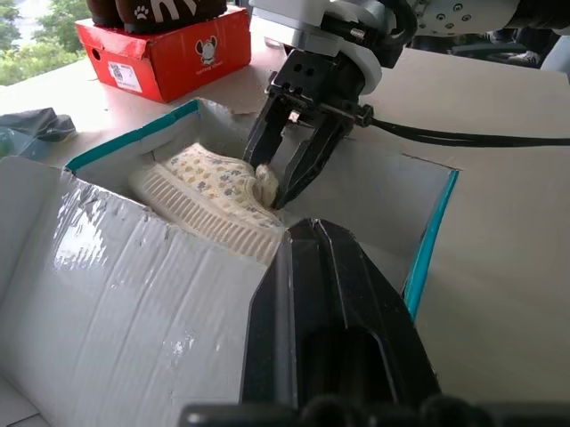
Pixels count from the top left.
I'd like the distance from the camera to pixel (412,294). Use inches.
5.8 inches
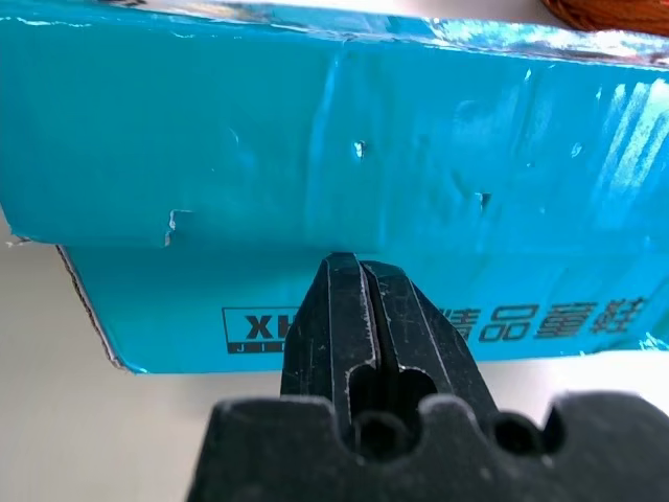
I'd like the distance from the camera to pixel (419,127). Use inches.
3.3 inches
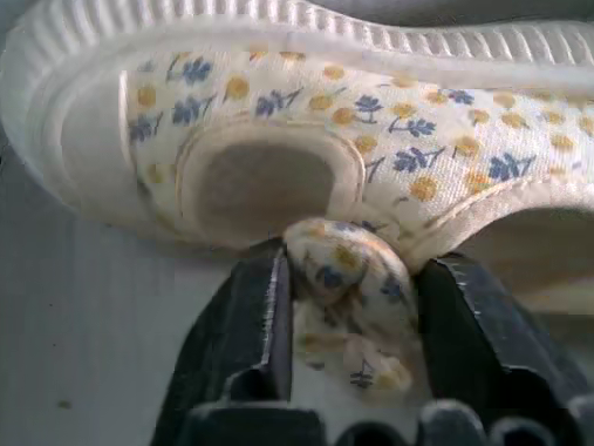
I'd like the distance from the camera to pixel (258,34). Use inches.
4.3 inches
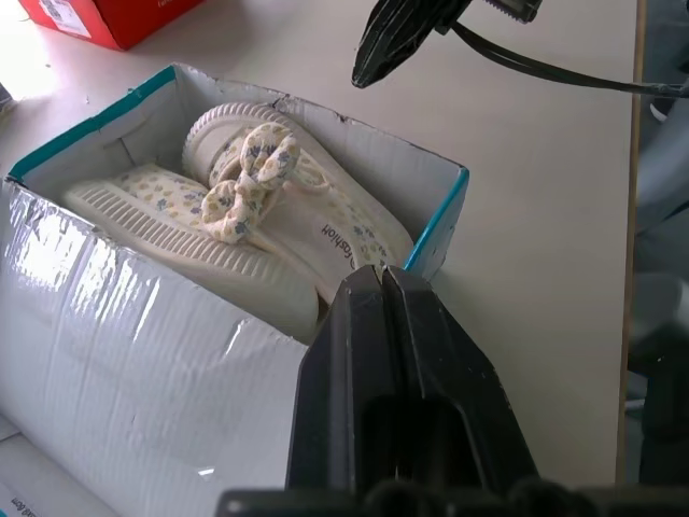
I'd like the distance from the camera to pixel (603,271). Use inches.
11.1 inches
